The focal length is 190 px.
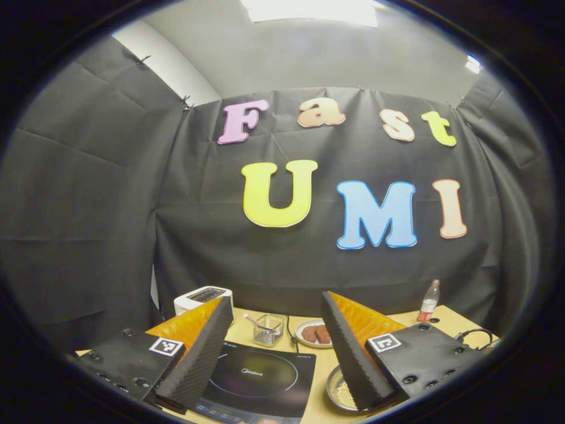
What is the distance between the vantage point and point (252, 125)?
0.976 metres

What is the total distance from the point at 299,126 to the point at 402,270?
3.122 feet

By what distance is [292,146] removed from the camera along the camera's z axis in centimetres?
88.7

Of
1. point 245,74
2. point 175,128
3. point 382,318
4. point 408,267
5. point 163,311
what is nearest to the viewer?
point 382,318

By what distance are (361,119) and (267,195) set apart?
70.4 centimetres

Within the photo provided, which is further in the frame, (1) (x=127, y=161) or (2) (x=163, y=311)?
(2) (x=163, y=311)

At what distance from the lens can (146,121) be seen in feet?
2.602

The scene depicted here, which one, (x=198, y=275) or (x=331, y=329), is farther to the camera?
(x=198, y=275)

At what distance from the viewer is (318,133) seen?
0.878 m

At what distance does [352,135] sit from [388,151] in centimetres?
20.4

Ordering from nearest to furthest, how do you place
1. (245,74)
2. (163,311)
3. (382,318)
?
(382,318), (163,311), (245,74)

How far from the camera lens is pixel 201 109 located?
1.124 metres

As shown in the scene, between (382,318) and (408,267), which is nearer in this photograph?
(382,318)

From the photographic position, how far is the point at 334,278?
736 millimetres

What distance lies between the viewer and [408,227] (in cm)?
70.7

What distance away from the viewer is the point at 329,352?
432 millimetres

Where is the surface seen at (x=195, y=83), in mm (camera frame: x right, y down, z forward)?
(-1162, -2021, 1810)

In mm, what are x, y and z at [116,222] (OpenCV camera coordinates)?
(-761, 52, 620)

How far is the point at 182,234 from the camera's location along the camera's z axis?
0.870 metres

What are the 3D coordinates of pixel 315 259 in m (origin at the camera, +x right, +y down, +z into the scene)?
(0.143, 0.230, 0.767)

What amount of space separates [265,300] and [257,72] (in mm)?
2996

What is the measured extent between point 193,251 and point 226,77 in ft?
9.421

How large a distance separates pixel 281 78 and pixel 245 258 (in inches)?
106.88
